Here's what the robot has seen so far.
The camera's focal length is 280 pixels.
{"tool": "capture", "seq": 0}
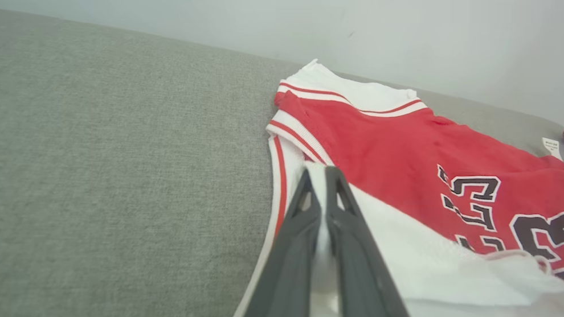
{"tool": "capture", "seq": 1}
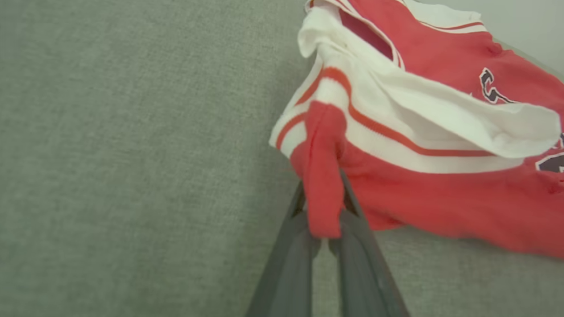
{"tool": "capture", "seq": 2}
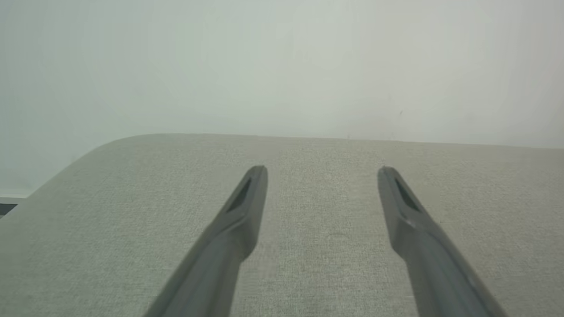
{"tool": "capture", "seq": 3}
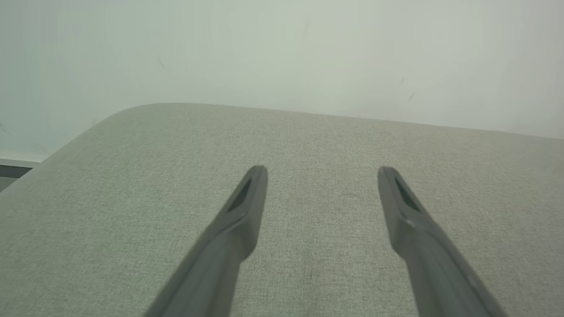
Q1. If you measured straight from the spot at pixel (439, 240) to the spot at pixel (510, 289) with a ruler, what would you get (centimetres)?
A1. 20.5 cm

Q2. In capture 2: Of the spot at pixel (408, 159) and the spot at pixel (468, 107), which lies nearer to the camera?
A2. the spot at pixel (408, 159)

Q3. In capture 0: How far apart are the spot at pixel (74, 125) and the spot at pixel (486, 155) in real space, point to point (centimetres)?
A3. 33.2 cm

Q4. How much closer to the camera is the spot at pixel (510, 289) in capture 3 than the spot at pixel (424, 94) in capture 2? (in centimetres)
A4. 40.4 cm

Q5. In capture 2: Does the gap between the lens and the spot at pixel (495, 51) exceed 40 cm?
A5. yes

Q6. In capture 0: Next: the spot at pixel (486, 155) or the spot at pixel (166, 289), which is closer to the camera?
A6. the spot at pixel (166, 289)

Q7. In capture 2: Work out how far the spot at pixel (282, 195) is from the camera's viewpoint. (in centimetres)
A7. 31.7 cm

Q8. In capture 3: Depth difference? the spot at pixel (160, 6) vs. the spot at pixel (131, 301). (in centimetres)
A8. 38.1 cm

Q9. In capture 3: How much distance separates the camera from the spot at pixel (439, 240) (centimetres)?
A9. 7.2 cm

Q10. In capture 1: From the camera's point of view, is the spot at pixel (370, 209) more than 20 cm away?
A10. no

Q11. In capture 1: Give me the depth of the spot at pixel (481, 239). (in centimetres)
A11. 13.8 cm

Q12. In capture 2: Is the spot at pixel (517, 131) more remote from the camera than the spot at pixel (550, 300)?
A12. yes

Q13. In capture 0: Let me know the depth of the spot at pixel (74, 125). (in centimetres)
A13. 17.6 cm

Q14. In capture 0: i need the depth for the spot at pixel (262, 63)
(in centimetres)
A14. 30.0 cm

